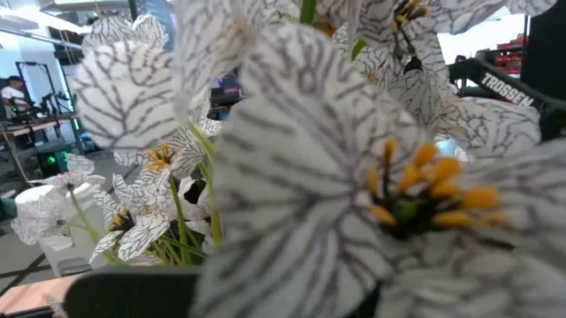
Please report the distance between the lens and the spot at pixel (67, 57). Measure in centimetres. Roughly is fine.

422

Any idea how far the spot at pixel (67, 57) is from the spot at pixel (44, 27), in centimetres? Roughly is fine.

45

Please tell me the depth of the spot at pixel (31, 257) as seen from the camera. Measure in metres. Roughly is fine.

2.23

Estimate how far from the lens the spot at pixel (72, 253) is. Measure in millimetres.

1907

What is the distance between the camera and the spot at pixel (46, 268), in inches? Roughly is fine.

82

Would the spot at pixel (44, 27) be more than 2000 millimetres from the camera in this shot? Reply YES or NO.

YES

